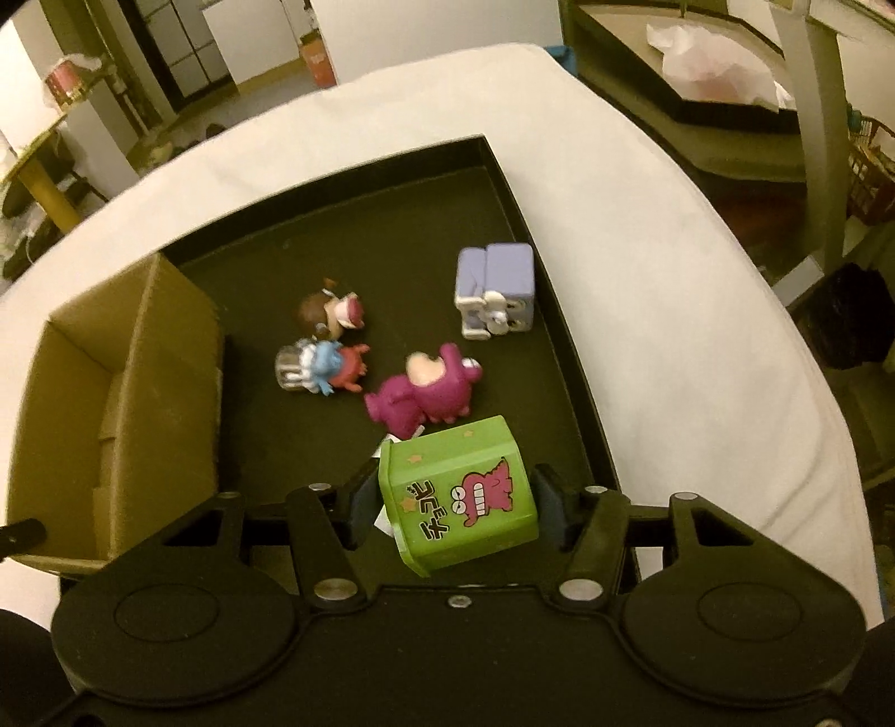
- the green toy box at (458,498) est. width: 4.3 centimeters.
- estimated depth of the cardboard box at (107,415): 26.0 centimeters.
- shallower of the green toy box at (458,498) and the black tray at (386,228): The green toy box.
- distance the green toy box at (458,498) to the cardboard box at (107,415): 33.2 centimeters.
